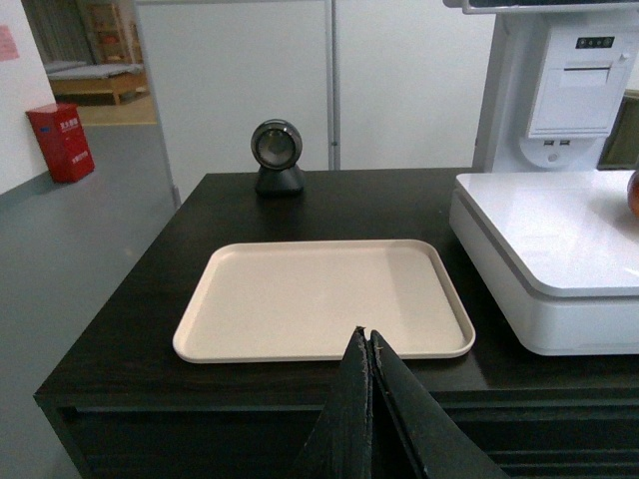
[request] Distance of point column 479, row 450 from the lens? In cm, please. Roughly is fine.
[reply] 6
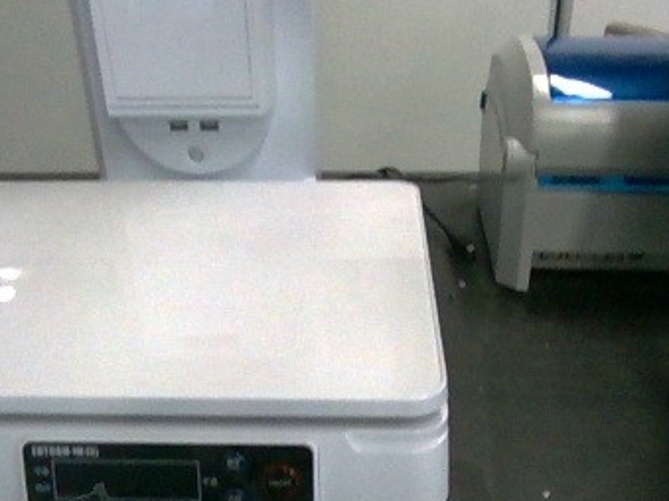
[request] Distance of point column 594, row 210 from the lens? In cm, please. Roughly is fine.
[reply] 60
